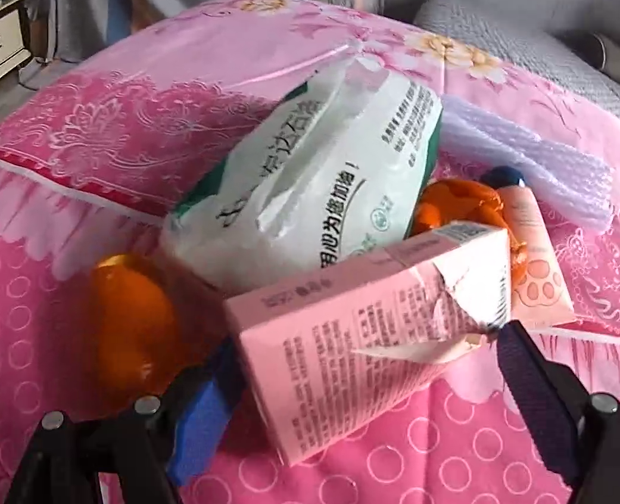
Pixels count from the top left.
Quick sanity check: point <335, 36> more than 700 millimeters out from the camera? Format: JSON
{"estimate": false}
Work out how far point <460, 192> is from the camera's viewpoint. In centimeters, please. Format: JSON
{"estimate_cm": 17.1}
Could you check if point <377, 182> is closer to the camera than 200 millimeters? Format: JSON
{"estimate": true}
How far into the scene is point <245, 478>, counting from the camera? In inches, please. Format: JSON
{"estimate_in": 4.4}
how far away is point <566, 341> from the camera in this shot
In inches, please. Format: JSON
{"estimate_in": 6.1}
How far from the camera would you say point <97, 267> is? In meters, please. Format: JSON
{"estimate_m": 0.127}
